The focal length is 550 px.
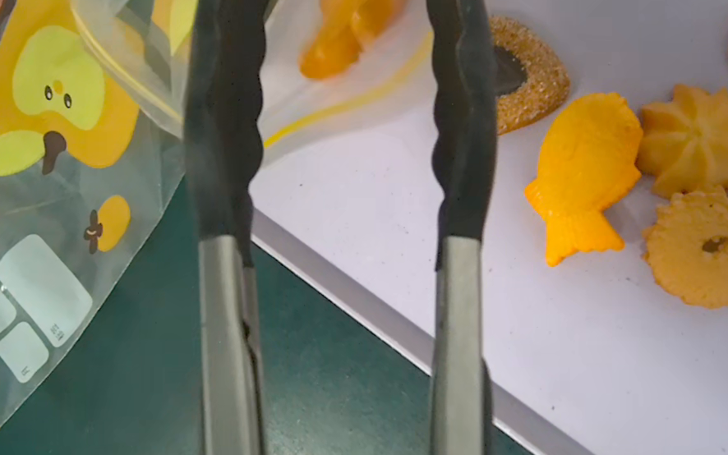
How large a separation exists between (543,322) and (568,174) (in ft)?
0.183

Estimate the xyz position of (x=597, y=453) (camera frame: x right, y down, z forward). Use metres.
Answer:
(0.089, 0.081, 0.213)

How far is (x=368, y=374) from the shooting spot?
244 millimetres

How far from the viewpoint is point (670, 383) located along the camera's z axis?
210 millimetres

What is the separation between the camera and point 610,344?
21.7 cm

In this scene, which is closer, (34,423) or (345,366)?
(345,366)

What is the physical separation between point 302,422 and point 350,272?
0.222 ft

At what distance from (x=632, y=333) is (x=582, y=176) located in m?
0.059

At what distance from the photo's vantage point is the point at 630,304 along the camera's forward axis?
21.7cm

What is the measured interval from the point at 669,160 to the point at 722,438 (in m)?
0.096

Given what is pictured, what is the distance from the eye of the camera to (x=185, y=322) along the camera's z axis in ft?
0.901

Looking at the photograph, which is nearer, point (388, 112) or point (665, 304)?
point (665, 304)

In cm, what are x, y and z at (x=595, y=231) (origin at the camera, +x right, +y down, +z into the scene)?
(8.7, 0.2, 21.3)

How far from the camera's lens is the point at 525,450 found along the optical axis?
0.221 meters

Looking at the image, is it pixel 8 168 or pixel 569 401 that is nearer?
pixel 569 401

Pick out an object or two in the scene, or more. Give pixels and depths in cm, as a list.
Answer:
- orange cookie (357, 6): 25.9 cm

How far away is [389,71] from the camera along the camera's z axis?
259 millimetres

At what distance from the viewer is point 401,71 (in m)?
0.257
